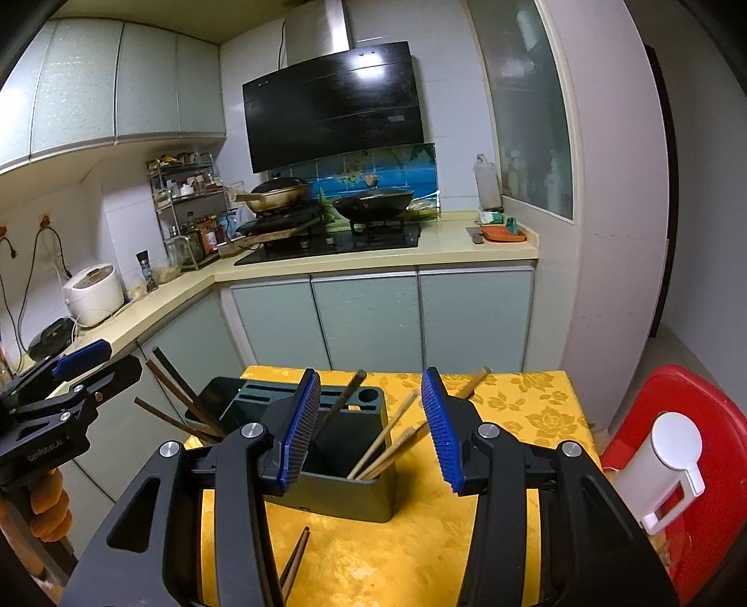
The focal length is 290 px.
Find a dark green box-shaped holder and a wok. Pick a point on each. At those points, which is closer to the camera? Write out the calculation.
Dark green box-shaped holder: at (322, 490), depth ≈ 24.2 cm
Wok: at (372, 205), depth ≈ 97.3 cm
Compare the depths: 24.2 < 97.3
Closer to the camera: dark green box-shaped holder
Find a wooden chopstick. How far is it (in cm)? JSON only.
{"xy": [400, 412], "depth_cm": 23.0}
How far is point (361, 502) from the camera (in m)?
0.243
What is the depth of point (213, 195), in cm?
136.7
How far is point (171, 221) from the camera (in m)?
1.143
